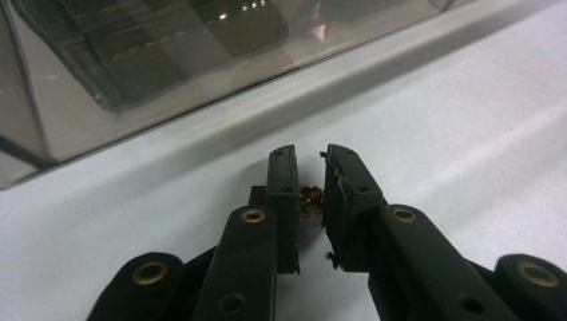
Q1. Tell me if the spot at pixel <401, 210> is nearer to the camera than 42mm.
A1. no

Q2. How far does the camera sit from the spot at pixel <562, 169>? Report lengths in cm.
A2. approx. 12cm

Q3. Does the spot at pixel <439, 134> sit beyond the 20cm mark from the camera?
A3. no

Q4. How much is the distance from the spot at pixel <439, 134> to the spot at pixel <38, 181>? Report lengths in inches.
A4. approx. 7in

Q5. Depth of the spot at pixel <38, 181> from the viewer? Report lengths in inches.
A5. approx. 4in

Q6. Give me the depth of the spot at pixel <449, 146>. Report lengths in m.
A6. approx. 0.13m

